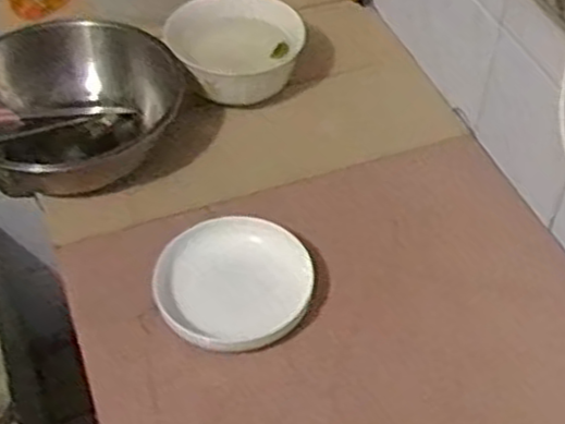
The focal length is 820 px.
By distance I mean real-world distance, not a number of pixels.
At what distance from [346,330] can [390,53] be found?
423 mm

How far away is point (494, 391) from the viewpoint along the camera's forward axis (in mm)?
713

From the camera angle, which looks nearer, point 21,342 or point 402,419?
point 402,419

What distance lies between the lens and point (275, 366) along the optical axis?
71.6 cm

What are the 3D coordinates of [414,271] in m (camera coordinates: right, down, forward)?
(0.130, 0.059, 0.804)

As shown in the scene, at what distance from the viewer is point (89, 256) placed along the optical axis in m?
0.811

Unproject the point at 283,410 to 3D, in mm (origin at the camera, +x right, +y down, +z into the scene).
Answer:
(1, 164, 682)

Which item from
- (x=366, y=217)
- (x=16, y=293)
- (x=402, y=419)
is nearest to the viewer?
(x=402, y=419)

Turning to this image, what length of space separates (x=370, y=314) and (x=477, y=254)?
0.143 m

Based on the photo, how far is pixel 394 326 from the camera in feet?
2.468

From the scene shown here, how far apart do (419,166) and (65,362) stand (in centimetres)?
90.2

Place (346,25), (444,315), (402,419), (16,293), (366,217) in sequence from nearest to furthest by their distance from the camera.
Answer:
(402,419)
(444,315)
(366,217)
(346,25)
(16,293)

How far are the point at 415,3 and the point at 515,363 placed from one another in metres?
0.504

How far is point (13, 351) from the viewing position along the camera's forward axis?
5.018 feet

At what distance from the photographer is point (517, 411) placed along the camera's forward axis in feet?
2.303

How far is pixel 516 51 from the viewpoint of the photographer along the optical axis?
86.2cm

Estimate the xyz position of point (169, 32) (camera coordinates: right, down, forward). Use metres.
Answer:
(-0.134, -0.213, 0.981)

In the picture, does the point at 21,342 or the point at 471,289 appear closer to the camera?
the point at 471,289

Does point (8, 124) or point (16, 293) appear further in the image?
point (16, 293)

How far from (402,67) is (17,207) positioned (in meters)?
0.660

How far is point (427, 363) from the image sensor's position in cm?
72.6

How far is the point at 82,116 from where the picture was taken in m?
0.904

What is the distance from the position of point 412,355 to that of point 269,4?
48.1 centimetres
